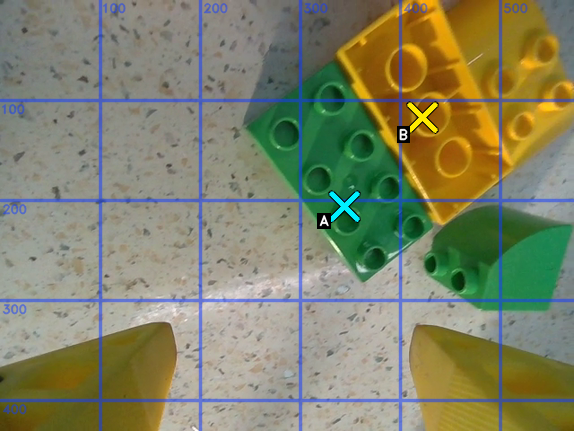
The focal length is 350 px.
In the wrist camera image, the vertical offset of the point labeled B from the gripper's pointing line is 51 millimeters up.
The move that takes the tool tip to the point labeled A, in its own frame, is 15 millimeters right, 28 millimeters up and 27 millimeters forward.
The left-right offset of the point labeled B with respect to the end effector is 40 millimeters right.
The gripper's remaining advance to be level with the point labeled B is 42 millimeters.
